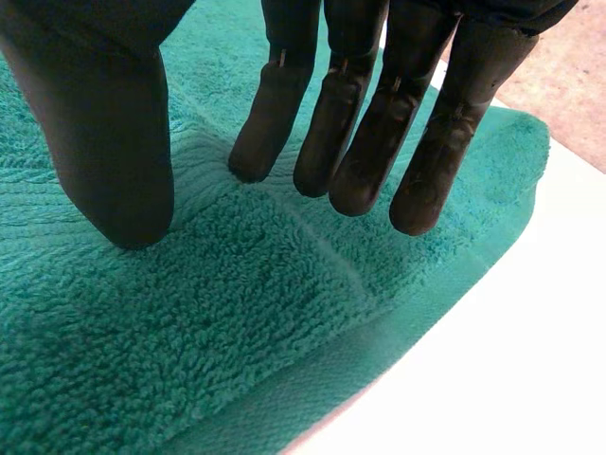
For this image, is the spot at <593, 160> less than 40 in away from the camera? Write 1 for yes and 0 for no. 1
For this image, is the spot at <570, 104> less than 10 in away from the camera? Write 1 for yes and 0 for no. 0
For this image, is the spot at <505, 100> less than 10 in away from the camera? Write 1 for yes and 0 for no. 0
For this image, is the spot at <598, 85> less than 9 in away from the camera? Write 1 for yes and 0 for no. 0
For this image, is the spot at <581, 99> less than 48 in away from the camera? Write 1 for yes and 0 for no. 1
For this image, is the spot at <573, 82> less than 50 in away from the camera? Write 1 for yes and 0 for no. 1
